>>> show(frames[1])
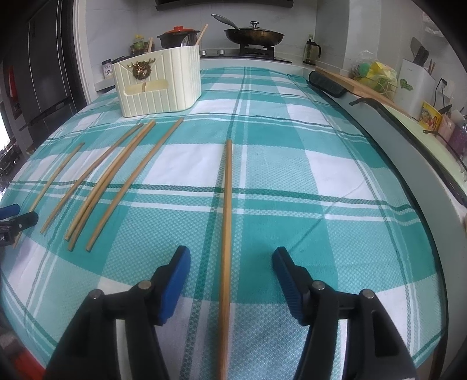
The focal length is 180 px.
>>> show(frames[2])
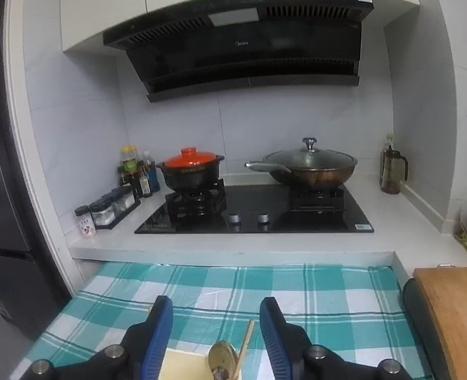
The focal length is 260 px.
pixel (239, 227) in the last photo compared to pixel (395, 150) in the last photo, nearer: pixel (239, 227) in the last photo
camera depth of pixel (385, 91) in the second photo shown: 918 millimetres
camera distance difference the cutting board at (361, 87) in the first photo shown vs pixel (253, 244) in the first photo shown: 154 millimetres
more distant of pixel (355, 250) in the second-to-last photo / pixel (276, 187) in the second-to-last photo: pixel (276, 187) in the second-to-last photo
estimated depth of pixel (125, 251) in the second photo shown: 697 millimetres
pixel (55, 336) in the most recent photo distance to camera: 423 millimetres
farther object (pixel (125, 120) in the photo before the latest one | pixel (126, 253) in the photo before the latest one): pixel (125, 120) in the photo before the latest one
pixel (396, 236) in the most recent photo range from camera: 608 millimetres
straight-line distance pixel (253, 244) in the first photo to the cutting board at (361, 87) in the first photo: 457 millimetres
